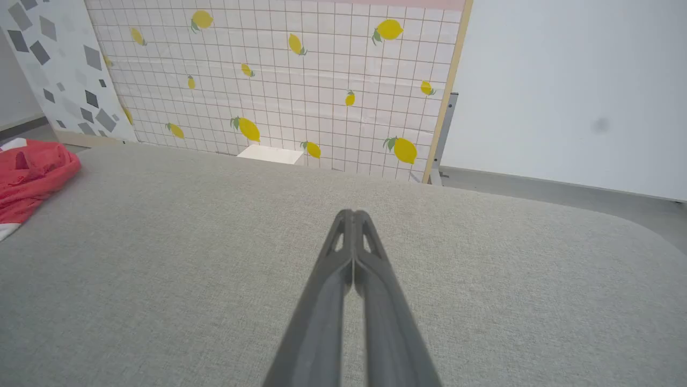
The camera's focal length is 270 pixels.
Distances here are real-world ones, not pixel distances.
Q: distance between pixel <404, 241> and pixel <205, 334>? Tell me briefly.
About 0.22 meters apart.
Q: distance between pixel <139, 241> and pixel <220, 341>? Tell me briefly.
About 0.17 meters apart.
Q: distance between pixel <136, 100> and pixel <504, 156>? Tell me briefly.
About 1.48 meters apart.
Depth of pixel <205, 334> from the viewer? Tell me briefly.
0.21 meters or so.
